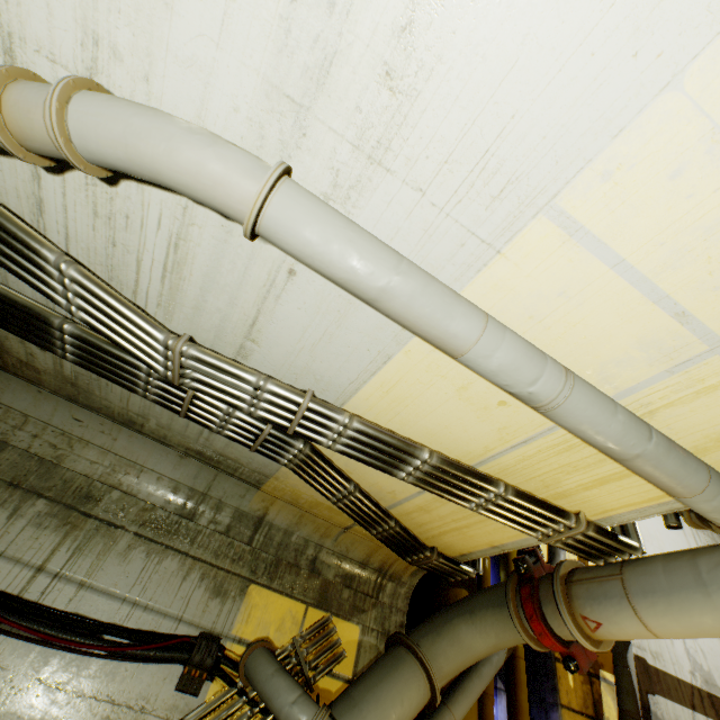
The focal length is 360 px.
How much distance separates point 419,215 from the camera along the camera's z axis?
1.48m

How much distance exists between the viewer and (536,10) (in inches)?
40.0

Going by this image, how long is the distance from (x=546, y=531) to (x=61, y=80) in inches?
143

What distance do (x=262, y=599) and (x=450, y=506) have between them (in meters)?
2.12

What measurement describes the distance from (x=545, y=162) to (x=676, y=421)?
159 cm

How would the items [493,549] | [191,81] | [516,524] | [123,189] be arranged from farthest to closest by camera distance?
[493,549], [516,524], [123,189], [191,81]

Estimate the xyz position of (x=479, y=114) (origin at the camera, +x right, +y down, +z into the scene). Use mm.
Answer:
(401, -823, 1205)

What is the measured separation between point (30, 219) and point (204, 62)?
4.69ft

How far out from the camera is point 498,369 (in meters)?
1.58

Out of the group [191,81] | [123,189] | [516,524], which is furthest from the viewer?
[516,524]

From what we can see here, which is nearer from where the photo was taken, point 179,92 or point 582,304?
point 179,92

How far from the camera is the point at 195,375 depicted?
7.74ft

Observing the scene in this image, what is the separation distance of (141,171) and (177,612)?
11.7ft

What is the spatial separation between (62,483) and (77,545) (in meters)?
0.58

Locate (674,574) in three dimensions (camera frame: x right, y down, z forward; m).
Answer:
(2.12, 1.45, 2.43)

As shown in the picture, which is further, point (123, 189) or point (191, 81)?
point (123, 189)

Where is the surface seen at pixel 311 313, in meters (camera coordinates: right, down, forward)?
(-0.27, -0.25, 1.96)

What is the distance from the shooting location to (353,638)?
3787mm

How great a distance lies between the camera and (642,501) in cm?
244

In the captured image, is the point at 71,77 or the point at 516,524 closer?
the point at 71,77

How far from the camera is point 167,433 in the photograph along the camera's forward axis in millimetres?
3334

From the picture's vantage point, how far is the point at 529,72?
1107 mm

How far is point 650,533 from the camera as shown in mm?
7742
